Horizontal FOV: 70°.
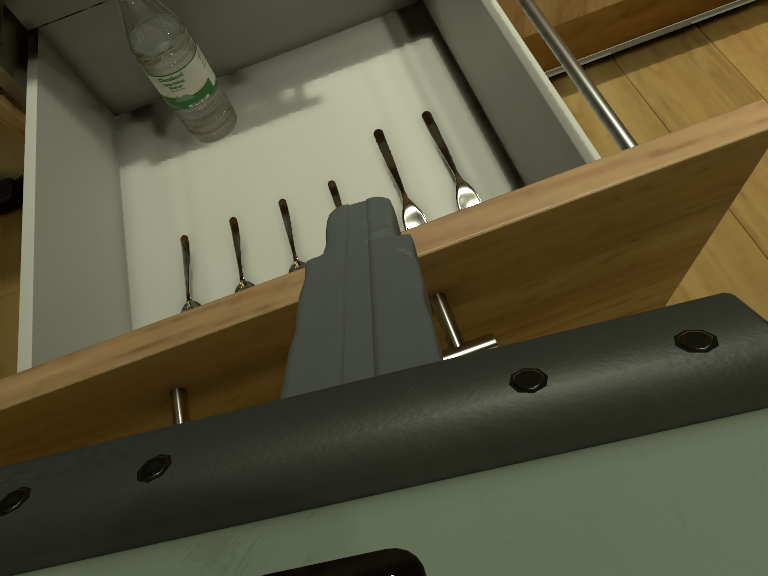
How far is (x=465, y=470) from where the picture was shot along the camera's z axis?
2.39 inches

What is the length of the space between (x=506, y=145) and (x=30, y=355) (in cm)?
48.3

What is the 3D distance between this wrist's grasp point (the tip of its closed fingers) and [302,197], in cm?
45.2

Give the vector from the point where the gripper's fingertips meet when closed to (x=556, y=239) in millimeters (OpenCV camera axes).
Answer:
(99, -8, 112)

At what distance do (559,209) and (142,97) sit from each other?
65.2 centimetres

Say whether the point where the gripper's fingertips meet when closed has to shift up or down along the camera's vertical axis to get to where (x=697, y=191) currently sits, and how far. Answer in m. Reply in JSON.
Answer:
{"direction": "up", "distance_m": 0.034}

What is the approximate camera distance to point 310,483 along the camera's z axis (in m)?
0.063

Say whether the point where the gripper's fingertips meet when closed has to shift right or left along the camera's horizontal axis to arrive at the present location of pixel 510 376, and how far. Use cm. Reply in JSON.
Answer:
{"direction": "right", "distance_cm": 2.2}

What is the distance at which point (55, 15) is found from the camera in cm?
61.2

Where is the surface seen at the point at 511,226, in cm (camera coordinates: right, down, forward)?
(6.3, -3.1, 27.1)

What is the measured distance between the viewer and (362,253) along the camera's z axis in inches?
5.61

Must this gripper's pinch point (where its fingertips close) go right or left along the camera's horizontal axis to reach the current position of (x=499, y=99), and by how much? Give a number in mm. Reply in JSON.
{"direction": "right", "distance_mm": 123}

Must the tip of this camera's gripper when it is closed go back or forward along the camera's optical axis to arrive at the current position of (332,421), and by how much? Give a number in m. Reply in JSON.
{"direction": "back", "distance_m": 0.113}

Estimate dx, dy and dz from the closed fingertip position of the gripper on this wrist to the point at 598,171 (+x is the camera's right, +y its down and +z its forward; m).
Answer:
(0.112, -0.040, 0.087)

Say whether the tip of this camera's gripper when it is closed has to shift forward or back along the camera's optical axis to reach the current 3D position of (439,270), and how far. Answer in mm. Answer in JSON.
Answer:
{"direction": "forward", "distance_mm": 103}

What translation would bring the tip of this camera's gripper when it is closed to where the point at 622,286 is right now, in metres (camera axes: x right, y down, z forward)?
(0.175, 0.017, 0.202)

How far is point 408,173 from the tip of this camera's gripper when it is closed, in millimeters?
437

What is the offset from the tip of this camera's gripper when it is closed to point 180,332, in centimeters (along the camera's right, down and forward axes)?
(-9.7, 4.1, 9.1)

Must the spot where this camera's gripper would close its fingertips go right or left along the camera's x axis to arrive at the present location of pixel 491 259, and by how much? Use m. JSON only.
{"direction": "right", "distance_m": 0.063}

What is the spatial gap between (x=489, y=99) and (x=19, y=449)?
1.701 ft
